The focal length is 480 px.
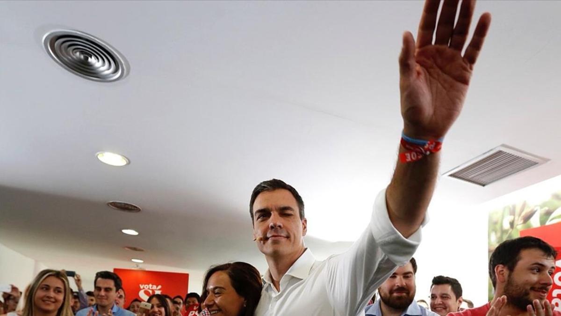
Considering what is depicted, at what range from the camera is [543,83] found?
216 cm

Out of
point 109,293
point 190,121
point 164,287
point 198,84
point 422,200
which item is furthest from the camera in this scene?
point 164,287

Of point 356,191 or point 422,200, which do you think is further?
point 356,191

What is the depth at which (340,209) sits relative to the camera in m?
4.49

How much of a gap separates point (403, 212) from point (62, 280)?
9.53ft

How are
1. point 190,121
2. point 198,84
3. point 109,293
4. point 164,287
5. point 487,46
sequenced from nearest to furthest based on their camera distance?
point 487,46
point 198,84
point 190,121
point 109,293
point 164,287

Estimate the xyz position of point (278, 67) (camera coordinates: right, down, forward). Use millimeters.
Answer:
(-10, -411, 2191)

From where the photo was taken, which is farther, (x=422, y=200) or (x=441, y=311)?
(x=441, y=311)

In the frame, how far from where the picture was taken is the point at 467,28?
77 cm

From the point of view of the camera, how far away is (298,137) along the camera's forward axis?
2996 millimetres

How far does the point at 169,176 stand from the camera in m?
3.93

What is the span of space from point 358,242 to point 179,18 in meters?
1.34

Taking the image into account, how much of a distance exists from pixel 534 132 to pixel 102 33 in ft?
7.32

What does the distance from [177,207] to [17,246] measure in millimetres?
5633

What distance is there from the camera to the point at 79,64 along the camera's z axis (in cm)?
237

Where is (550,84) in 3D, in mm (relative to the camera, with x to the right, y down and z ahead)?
(1209, -327, 2164)

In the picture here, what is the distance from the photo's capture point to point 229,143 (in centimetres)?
317

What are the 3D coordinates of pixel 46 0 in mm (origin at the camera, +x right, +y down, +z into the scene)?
(-918, -616, 1896)

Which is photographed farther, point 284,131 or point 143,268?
point 143,268

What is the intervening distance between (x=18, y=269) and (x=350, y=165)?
9306mm

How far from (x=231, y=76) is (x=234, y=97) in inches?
8.9

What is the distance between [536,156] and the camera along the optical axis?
115 inches

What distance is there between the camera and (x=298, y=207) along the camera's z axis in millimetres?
1512
